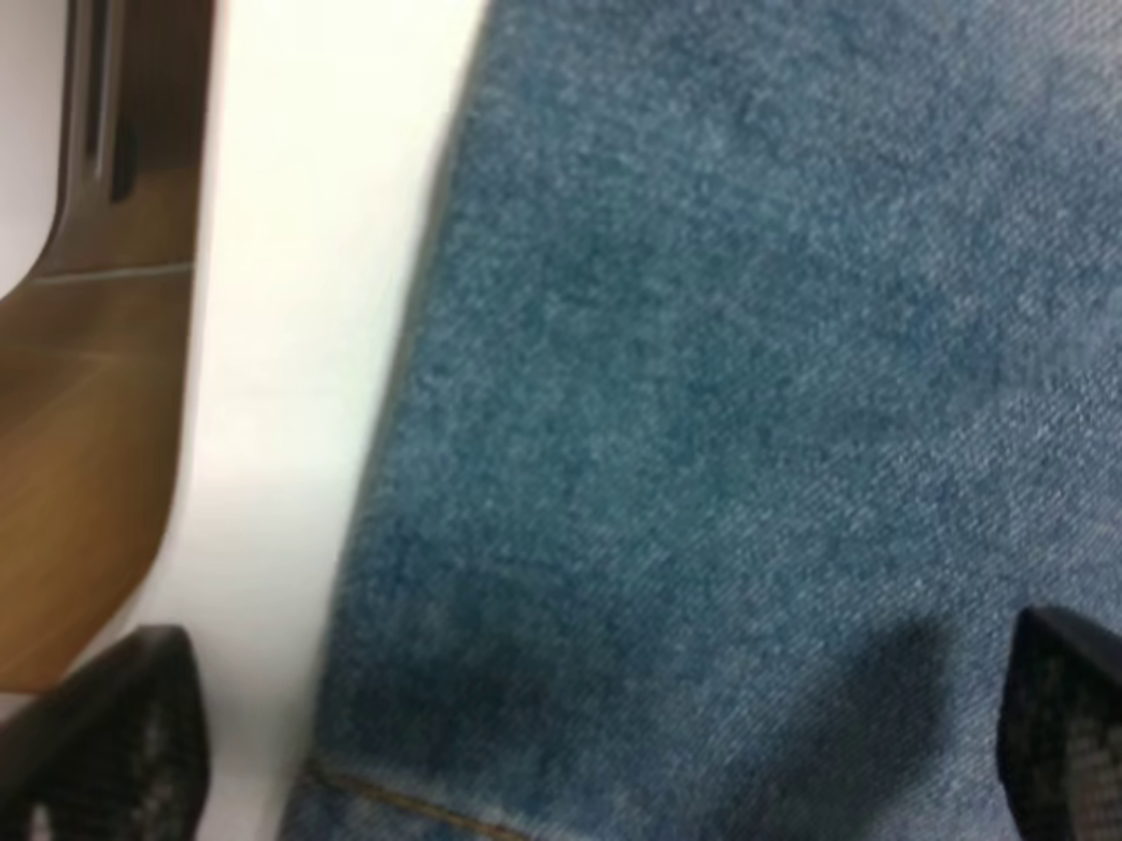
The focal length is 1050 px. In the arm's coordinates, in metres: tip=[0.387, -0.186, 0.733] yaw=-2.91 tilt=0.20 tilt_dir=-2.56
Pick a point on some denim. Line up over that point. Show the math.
Denim: pixel (754, 433)
Where the gripper would land: (584, 662)
Offset right in the image ~ 0.020 m
Offset up in the image ~ 0.027 m
Image right, in the arm's axes = (cos(yaw), sin(yaw)) = (cos(-2.91), sin(-2.91)) = (-0.973, -0.230)
Image up, in the arm's axes = (-sin(yaw), cos(yaw)) = (0.230, -0.973)
Move = offset right * image right + offset up * image up = 0.020 * (-0.973, -0.230) + 0.027 * (0.230, -0.973) = (-0.013, -0.031) m
New position = tip + move = (0.387, -0.186) + (-0.013, -0.031) = (0.374, -0.217) m
Length of the move = sqrt((-0.013)**2 + (-0.031)**2) = 0.034 m
Lined up before moving (within 0.02 m)? 0.034 >= 0.02, so no
